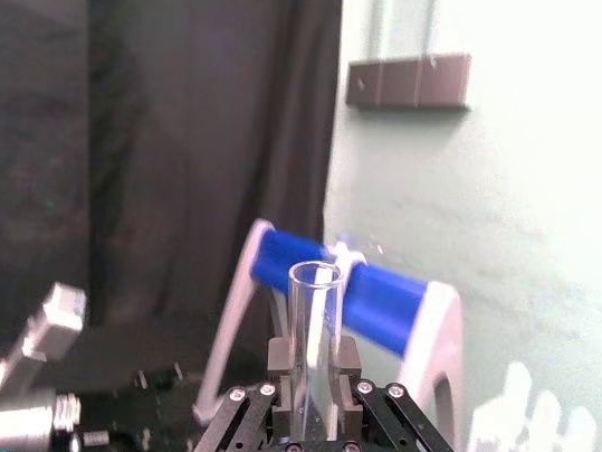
what depth is the test tube at pixel (312, 332) at
Use cm. Answer "unknown" if you can't see it.
13.7
30 cm — is the spot at (96, 110) closer than that to the camera? Answer yes or no.
No.
